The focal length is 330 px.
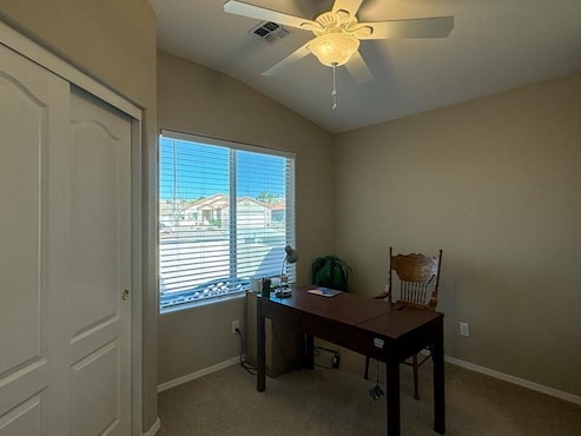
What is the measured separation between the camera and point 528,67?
2.41m

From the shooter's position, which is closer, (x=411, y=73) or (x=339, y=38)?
(x=339, y=38)

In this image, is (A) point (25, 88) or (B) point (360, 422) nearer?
(A) point (25, 88)

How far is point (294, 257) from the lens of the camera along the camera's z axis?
295cm

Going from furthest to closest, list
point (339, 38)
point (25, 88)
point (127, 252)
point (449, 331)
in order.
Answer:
point (449, 331) → point (127, 252) → point (339, 38) → point (25, 88)

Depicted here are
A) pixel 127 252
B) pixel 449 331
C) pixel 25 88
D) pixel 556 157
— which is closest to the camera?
pixel 25 88

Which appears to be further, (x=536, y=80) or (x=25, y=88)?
(x=536, y=80)

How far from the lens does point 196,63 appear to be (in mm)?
2855

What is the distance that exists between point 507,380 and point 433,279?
1.00 m

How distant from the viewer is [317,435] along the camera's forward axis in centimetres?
213

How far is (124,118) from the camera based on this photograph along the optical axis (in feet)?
6.57

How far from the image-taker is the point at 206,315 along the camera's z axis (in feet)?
9.77

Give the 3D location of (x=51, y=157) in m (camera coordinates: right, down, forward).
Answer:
(-1.03, -0.26, 1.40)

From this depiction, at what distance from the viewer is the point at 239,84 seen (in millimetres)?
3200

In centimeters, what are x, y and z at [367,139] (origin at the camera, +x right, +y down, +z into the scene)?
(90, -92, 377)

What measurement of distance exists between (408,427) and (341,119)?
295 cm

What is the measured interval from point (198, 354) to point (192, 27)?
2.64 meters

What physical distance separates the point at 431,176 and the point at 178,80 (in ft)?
8.26

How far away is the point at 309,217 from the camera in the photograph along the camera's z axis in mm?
3867

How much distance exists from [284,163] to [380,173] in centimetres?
109

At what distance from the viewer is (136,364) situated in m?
2.06

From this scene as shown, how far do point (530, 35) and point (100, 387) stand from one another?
3343 millimetres

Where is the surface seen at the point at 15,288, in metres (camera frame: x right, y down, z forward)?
(-1.05, 0.27, 1.26)
